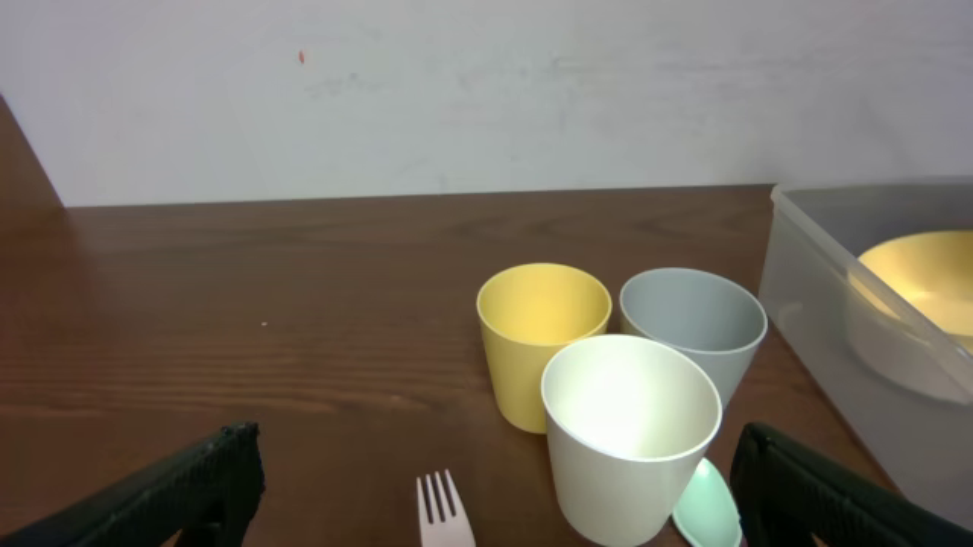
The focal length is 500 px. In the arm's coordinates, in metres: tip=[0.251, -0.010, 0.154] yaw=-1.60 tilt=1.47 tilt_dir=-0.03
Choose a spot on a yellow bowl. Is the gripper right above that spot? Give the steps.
Yellow bowl: pixel (928, 266)
Spot straight below the gripper: below the image
Error right in the image ≈ 0.308 m
Error up in the image ≈ 0.233 m
Image right, in the arm's axes = (cos(yaw), sin(yaw)) = (cos(-1.60), sin(-1.60)) = (-0.029, -1.000)
Image up, in the arm's axes = (-sin(yaw), cos(yaw)) = (1.000, -0.029)
Move = error right × image right + error up × image up = 0.308 × (-0.029, -1.000) + 0.233 × (1.000, -0.029) = (0.224, -0.315) m
Target = tip + move = (0.251, -0.010) + (0.224, -0.315) = (0.475, -0.325) m
Length of the move = √(0.224² + (-0.315)²) = 0.387 m
Lined up (within 0.02 m)? 0.387 ≥ 0.02, so no
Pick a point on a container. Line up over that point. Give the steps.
Container: pixel (805, 260)
Spot straight below the gripper: below the image
Error right in the image ≈ 0.202 m
Error up in the image ≈ 0.209 m
Image right, in the arm's axes = (cos(yaw), sin(yaw)) = (cos(-1.60), sin(-1.60)) = (-0.029, -1.000)
Image up, in the arm's axes = (-sin(yaw), cos(yaw)) = (1.000, -0.029)
Move = error right × image right + error up × image up = 0.202 × (-0.029, -1.000) + 0.209 × (1.000, -0.029) = (0.203, -0.208) m
Target = tip + move = (0.251, -0.010) + (0.203, -0.208) = (0.454, -0.218) m
Length of the move = √(0.203² + (-0.208)²) = 0.291 m
Lined up before moving (within 0.02 m)? 0.291 ≥ 0.02, so no
